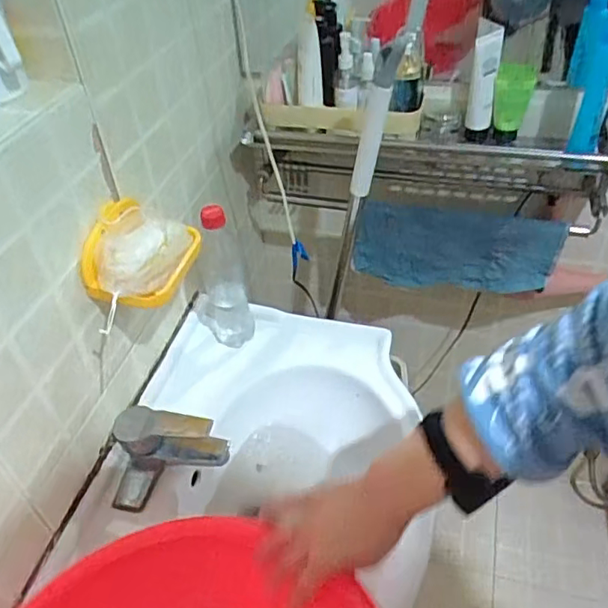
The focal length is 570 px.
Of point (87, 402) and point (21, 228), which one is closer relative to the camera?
point (21, 228)

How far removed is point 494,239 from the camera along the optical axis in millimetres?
914

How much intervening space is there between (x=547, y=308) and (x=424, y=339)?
0.26 m

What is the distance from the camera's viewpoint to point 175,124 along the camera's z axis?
30.90 inches

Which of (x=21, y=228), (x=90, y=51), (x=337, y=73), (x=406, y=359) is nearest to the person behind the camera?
(x=21, y=228)

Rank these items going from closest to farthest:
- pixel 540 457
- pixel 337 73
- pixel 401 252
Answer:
pixel 540 457 → pixel 337 73 → pixel 401 252

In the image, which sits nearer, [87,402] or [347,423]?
[87,402]

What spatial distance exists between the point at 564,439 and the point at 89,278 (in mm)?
492

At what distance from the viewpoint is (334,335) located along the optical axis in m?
0.86

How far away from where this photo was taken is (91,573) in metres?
0.55

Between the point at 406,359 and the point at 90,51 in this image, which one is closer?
the point at 90,51

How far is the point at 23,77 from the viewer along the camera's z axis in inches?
22.44

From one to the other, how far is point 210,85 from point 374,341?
0.44 m

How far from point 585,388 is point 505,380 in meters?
0.06

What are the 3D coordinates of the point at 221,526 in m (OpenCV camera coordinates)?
(-0.084, 0.226, 0.580)

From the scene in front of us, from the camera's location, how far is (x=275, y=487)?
0.82 meters

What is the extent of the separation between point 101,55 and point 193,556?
54.0 centimetres

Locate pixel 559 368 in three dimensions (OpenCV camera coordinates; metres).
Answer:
(0.181, 0.046, 0.404)

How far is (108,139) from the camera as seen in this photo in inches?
25.04

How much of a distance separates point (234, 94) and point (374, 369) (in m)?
0.47

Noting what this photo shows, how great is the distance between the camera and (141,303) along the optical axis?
631 millimetres

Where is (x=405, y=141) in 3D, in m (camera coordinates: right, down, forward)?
(0.150, -0.240, 0.843)

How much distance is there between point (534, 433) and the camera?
1.385ft
